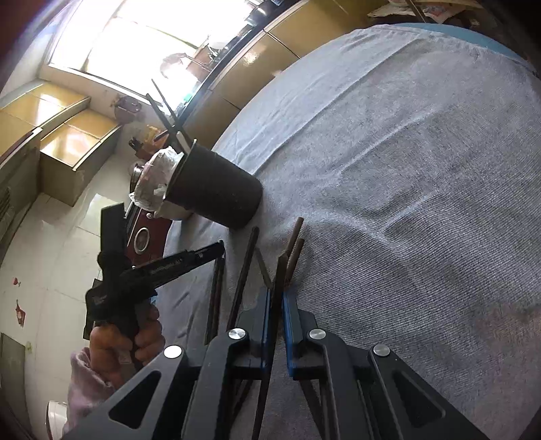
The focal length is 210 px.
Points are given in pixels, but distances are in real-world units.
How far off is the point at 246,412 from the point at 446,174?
0.807 ft

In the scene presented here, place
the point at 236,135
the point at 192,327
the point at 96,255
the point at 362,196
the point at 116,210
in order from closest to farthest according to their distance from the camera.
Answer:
the point at 362,196, the point at 116,210, the point at 192,327, the point at 236,135, the point at 96,255

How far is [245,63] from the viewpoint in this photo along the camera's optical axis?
737 millimetres

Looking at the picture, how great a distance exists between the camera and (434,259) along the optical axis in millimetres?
88

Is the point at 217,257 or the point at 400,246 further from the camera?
the point at 217,257

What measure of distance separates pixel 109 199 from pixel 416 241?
1690mm

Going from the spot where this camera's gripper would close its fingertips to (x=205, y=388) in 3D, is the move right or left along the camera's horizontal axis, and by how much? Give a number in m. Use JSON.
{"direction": "left", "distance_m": 0.022}

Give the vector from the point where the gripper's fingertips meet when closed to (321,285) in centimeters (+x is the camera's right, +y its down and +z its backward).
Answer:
(3.2, -0.3, -1.3)

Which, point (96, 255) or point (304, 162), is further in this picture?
point (96, 255)

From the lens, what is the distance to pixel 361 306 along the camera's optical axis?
0.114 m

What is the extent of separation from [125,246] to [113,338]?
93 millimetres

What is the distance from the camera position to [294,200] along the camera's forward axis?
0.654ft

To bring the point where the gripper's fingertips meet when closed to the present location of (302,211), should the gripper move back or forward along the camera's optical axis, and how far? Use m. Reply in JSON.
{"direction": "forward", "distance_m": 0.055}

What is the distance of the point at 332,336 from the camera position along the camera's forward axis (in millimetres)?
77

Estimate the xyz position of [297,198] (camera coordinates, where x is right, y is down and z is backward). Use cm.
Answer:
(2.2, -3.8, -19.6)

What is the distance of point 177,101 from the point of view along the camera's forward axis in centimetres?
127.7

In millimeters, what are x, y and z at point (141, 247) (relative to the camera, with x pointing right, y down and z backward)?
(-455, 32, -609)

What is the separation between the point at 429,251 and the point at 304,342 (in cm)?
8.3

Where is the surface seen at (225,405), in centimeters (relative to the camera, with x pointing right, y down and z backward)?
(-1.4, 4.9, -4.5)

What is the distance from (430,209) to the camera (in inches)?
3.83

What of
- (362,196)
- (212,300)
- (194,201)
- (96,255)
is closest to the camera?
(362,196)

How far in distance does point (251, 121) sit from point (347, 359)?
47.2 centimetres

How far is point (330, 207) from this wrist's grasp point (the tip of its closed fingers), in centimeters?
8.2

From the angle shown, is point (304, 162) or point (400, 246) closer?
point (400, 246)

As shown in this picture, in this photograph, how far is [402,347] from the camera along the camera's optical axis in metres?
0.085

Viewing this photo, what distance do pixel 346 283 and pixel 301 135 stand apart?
0.187 metres

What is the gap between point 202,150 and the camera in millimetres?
200
